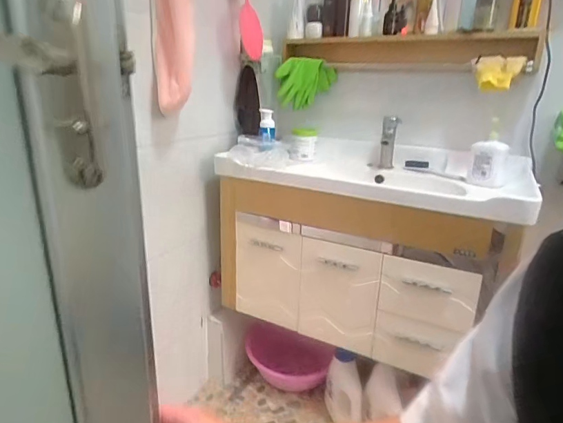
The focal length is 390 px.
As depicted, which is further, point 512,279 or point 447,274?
point 447,274

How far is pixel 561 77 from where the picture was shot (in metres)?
1.03

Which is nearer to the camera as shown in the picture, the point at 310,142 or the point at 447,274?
the point at 447,274

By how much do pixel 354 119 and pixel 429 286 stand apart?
58.8 cm

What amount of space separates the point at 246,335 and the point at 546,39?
1242mm

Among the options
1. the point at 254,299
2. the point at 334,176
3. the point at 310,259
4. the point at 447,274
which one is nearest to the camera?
the point at 447,274

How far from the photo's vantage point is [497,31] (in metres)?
1.06

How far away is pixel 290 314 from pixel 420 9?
95.6cm

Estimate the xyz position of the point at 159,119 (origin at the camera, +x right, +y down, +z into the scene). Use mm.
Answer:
(-301, -227, 969)

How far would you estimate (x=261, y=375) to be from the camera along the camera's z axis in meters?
1.41

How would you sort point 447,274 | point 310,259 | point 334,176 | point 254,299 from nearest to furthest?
point 447,274 → point 310,259 → point 254,299 → point 334,176

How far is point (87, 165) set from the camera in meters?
0.33

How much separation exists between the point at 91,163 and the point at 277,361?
121.8 centimetres

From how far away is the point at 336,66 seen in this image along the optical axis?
1271 millimetres

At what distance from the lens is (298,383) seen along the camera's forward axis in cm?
127.9

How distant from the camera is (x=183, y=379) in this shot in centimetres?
128.0

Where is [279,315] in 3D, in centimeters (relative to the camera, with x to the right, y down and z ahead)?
(-0.7, 31.5, 118.7)

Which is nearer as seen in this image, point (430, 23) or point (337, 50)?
point (430, 23)

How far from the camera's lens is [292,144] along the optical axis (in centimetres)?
131.6

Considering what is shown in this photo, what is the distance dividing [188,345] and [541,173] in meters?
1.17

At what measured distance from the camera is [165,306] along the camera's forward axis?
1.22 m

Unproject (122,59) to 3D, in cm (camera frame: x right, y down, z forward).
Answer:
(-13.0, -12.4, 32.0)

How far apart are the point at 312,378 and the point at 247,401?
238mm
